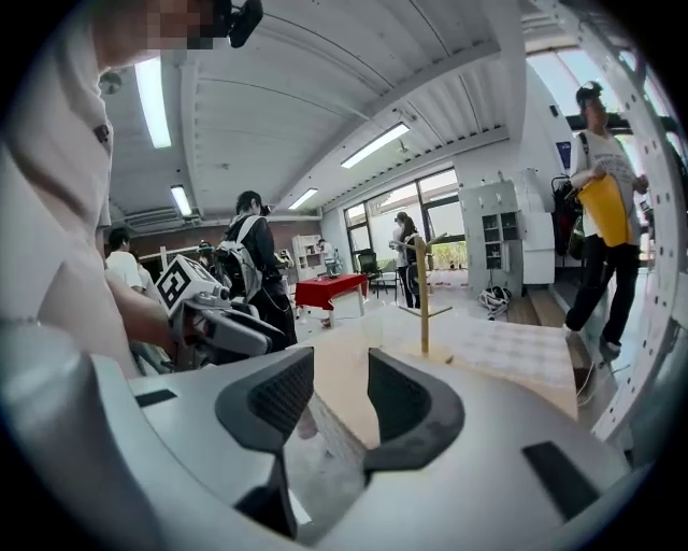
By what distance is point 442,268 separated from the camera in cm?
331.1

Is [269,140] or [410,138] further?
[410,138]

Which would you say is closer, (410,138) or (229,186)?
(410,138)

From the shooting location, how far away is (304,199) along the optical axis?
3668 millimetres

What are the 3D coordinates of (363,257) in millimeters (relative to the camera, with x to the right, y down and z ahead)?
(573, -391, 4444)

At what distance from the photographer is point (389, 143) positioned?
246.9 centimetres

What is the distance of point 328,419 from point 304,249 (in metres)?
4.74

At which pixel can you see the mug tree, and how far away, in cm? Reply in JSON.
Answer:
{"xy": [423, 285], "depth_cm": 39.7}

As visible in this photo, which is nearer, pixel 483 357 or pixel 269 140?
pixel 483 357

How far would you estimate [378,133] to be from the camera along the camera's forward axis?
212.1cm

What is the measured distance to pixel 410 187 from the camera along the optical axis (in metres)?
3.54

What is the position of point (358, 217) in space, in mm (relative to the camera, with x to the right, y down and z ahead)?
(460, -1616, 4710)

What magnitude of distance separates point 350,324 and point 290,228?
4627 mm

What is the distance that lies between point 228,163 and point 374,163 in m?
2.88

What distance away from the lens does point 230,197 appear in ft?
10.65

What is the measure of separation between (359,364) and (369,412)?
17.0 cm

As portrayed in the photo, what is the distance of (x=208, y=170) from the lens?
2064 millimetres

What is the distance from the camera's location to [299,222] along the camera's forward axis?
4.90 metres
